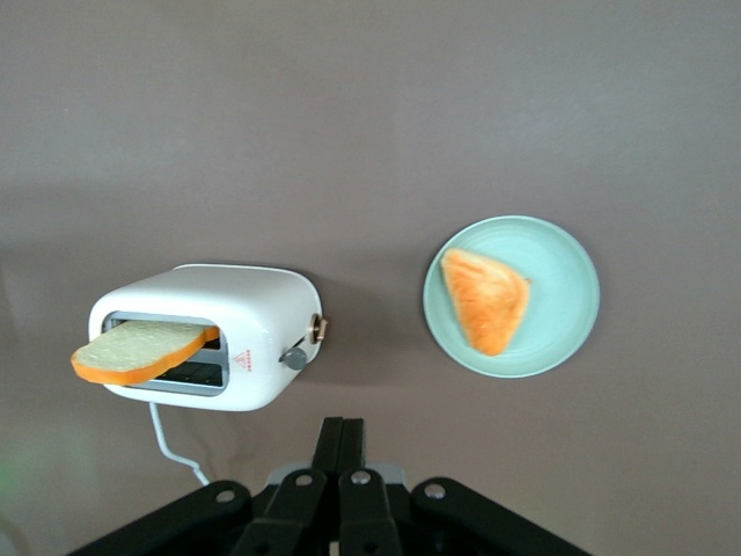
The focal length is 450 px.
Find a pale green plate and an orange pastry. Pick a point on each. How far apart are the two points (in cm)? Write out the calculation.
Pale green plate: at (573, 289), depth: about 52.7 cm
Orange pastry: at (484, 299), depth: about 52.0 cm
Difference across the image: about 10.9 cm
Depth difference = 52.7 - 52.0 = 0.7 cm
Total distance = sqrt(difference across the image^2 + depth difference^2) = sqrt(10.9^2 + 0.7^2) = 10.9 cm
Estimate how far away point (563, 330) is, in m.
0.540
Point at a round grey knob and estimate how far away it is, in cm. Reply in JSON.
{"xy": [295, 358], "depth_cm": 46.5}
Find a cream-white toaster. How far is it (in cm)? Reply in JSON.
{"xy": [255, 319], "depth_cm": 44.7}
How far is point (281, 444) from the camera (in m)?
0.659
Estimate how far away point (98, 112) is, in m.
0.605
